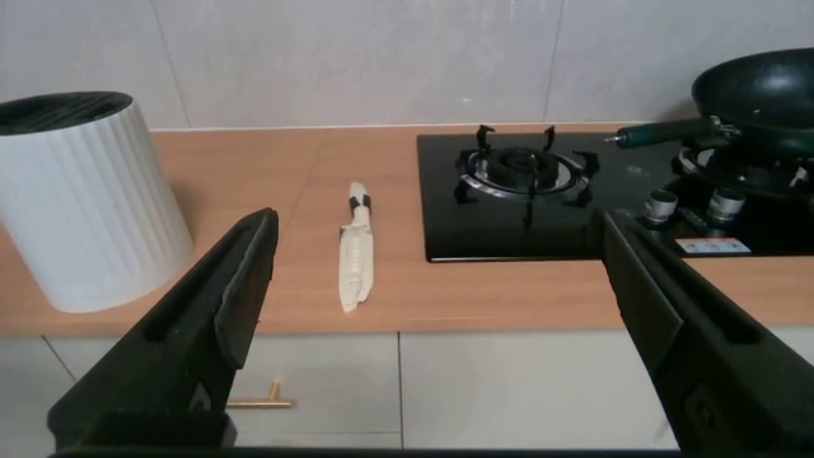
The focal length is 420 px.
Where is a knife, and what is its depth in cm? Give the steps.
Location: (359, 248)
Endpoints: (340, 247), (373, 247)
Size in pixels = 373 − 340 = 33 px
Physical size ≈ 4.2 cm
Depth = focal length × physical size / size in pixels = 420 × 4.2 / 33 = 53.5 cm
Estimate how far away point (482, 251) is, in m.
0.537
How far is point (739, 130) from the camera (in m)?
0.600
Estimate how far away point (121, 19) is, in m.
0.809
